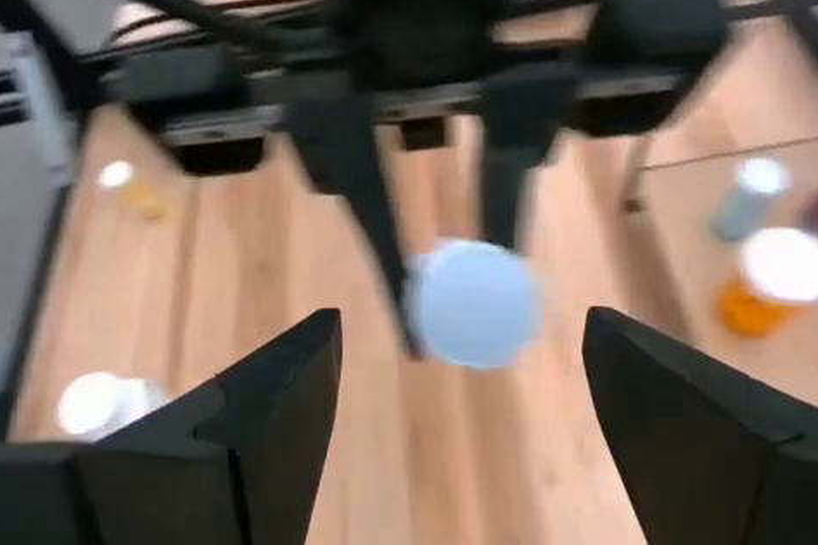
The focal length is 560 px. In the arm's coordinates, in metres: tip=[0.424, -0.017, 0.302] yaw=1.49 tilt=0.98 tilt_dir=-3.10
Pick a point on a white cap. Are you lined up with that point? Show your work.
White cap: pixel (474, 303)
Spot straight below the gripper: (469, 341)
Error right in the picture ≈ 0.001 m
Error up in the picture ≈ 0.007 m
Picture right, in the arm's axes = (cos(yaw), sin(yaw)) = (cos(1.49), sin(1.49)) = (0.081, 0.997)
Picture up, in the arm's axes = (-sin(yaw), cos(yaw)) = (-0.997, 0.081)
Move = error right × picture right + error up × picture up = 0.001 × (0.081, 0.997) + 0.007 × (-0.997, 0.081) = (-0.007, 0.002) m
Target = tip + move = (0.424, -0.017) + (-0.007, 0.002) = (0.417, -0.015) m
Length of the move = √((-0.007)² + 0.002²) = 0.007 m
Lined up (within 0.02 m)? 0.007 < 0.02, so yes
